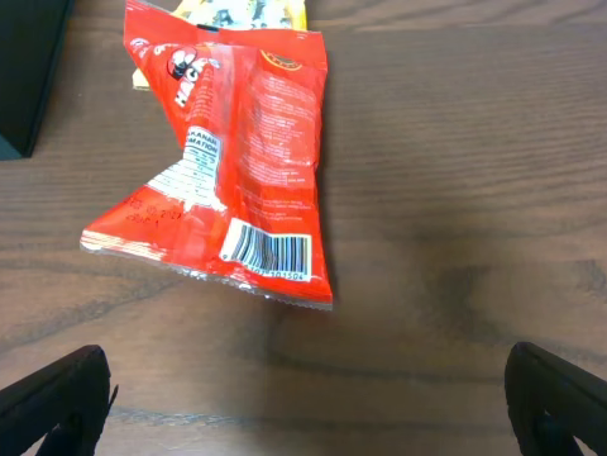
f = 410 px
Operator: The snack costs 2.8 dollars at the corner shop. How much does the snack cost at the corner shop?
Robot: It costs 2.8 dollars.
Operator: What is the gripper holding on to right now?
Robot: The gripper isn't holding anything; its fingers are open and apart.
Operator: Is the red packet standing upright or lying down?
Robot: Lying down
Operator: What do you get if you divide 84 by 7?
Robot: 12
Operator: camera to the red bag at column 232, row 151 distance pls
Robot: ~184 millimetres
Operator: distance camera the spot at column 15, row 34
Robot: ~239 millimetres
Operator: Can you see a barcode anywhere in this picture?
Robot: Yes, there is one
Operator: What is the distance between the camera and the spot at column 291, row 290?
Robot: ~182 millimetres
